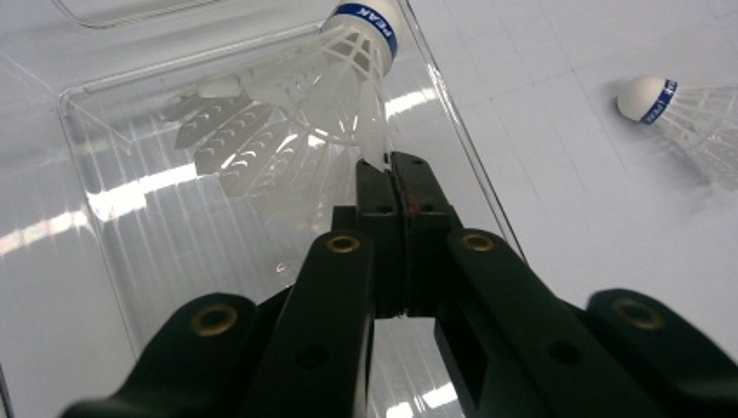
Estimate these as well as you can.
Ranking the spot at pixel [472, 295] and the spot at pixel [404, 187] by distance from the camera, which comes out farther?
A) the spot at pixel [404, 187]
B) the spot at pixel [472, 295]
A
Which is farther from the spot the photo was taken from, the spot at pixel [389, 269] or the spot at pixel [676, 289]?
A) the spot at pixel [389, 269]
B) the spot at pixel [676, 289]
B
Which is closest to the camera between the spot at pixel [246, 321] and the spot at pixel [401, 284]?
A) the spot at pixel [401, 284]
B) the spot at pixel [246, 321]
B
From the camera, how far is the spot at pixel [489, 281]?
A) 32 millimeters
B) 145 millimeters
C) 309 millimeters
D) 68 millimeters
D
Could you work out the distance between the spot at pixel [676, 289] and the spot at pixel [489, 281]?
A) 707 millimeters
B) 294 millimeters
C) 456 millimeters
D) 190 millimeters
B
